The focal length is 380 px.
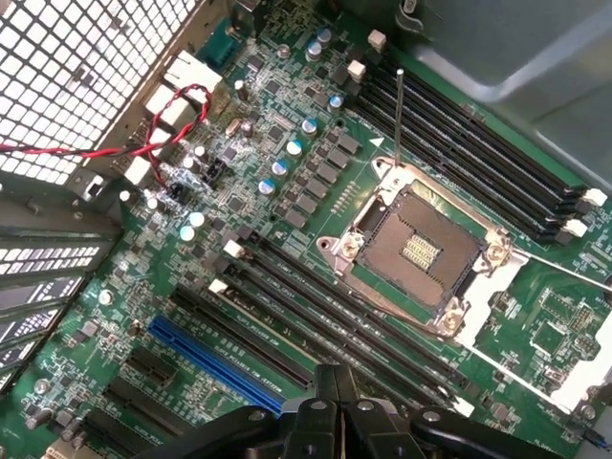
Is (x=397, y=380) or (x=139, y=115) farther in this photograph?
(x=397, y=380)

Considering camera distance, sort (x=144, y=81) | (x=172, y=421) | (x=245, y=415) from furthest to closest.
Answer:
(x=172, y=421)
(x=144, y=81)
(x=245, y=415)

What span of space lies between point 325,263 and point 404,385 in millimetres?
82

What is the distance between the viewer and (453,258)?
0.216 metres

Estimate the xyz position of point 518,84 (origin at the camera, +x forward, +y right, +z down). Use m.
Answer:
(0.193, 0.111, -0.077)

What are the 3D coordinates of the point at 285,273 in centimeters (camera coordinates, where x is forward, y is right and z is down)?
(21.2, -1.1, 2.2)

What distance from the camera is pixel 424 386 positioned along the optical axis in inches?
8.36

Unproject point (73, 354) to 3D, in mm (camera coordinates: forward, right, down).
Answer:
(207, -129, 67)

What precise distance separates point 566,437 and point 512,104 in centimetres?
19.5

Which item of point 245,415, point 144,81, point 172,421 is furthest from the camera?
point 172,421

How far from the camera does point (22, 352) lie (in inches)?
7.69

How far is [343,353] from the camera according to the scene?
0.695ft

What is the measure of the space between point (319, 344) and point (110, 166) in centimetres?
14.6

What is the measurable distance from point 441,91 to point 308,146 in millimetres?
85

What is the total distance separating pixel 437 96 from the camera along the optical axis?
0.704 feet

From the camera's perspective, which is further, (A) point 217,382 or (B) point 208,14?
(A) point 217,382

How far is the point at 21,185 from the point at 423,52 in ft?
0.694

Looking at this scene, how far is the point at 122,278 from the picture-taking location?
20.9 cm

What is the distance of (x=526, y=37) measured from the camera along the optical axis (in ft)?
0.546

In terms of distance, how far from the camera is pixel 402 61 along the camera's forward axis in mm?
219

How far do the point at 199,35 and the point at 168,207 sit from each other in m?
0.092

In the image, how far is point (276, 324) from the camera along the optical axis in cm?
21.2

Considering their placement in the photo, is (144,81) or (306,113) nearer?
(144,81)
